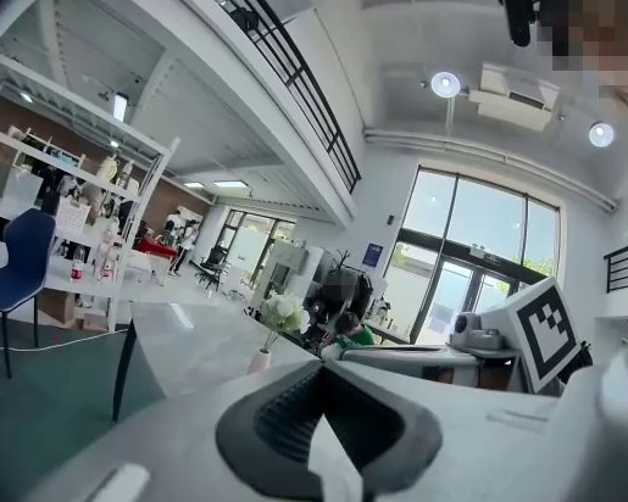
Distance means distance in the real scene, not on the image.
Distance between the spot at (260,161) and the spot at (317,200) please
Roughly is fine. The actual distance between the spot at (260,161) and the spot at (317,200) is close to 1.2 meters.
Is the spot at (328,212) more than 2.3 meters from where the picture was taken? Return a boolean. True
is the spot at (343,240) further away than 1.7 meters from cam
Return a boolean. True
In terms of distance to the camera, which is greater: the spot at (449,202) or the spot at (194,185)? Of the spot at (449,202) and the spot at (194,185), the one farther from the camera is the spot at (194,185).
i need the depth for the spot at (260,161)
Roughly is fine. From the lens, the spot at (260,161) is about 2.9 meters away.
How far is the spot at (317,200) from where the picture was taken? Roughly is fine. The spot at (317,200) sits 3.2 meters from the camera.
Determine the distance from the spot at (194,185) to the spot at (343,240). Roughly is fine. The distance from the spot at (194,185) to the spot at (343,240) is 4.5 meters.
